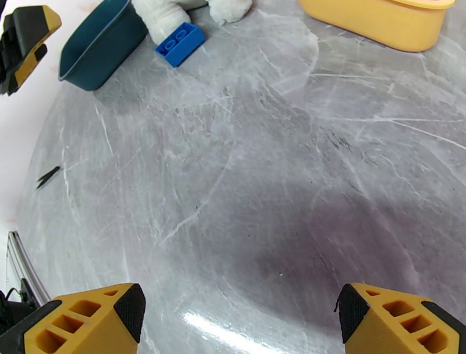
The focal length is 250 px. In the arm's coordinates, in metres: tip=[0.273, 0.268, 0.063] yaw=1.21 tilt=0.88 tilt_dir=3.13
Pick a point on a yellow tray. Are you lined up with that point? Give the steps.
Yellow tray: at (403, 25)
Going straight down, the gripper lands at: (279, 286)
Gap right in the image ≈ 0.116 m
Gap up in the image ≈ 0.153 m
Image right, in the arm's axes = (cos(yaw), sin(yaw)) = (cos(1.21), sin(1.21)) = (0.353, 0.936)
Image up, in the arm's axes = (-sin(yaw), cos(yaw)) = (-0.936, 0.353)
Move = gap right × image right + gap up × image up = 0.116 × (0.353, 0.936) + 0.153 × (-0.936, 0.353) = (-0.102, 0.163) m
New position = tip + move = (0.273, 0.268) + (-0.102, 0.163) = (0.171, 0.431) m
Length of the move = √((-0.102)² + 0.163²) = 0.192 m
Lined up (within 0.02 m)? 0.192 ≥ 0.02, so no
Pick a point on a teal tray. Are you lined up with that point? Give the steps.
Teal tray: at (113, 29)
Going straight down, the gripper lands at: (279, 286)
Gap right in the image ≈ -0.177 m
Gap up in the image ≈ 0.282 m
Image right, in the arm's axes = (cos(yaw), sin(yaw)) = (cos(1.21), sin(1.21)) = (0.353, 0.936)
Image up, in the arm's axes = (-sin(yaw), cos(yaw)) = (-0.936, 0.353)
Move = gap right × image right + gap up × image up = -0.177 × (0.353, 0.936) + 0.282 × (-0.936, 0.353) = (-0.326, -0.066) m
New position = tip + move = (0.273, 0.268) + (-0.326, -0.066) = (-0.053, 0.202) m
Length of the move = √((-0.326)² + (-0.066)²) = 0.333 m
Lined up (within 0.02 m)? 0.333 ≥ 0.02, so no
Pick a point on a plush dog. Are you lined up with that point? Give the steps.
Plush dog: at (162, 16)
Going straight down, the gripper lands at: (279, 286)
Gap right in the image ≈ -0.098 m
Gap up in the image ≈ 0.263 m
Image right, in the arm's axes = (cos(yaw), sin(yaw)) = (cos(1.21), sin(1.21)) = (0.353, 0.936)
Image up, in the arm's axes = (-sin(yaw), cos(yaw)) = (-0.936, 0.353)
Move = gap right × image right + gap up × image up = -0.098 × (0.353, 0.936) + 0.263 × (-0.936, 0.353) = (-0.281, 0.001) m
New position = tip + move = (0.273, 0.268) + (-0.281, 0.001) = (-0.008, 0.269) m
Length of the move = √((-0.281)² + 0.001²) = 0.281 m
Lined up (within 0.02 m)? 0.281 ≥ 0.02, so no
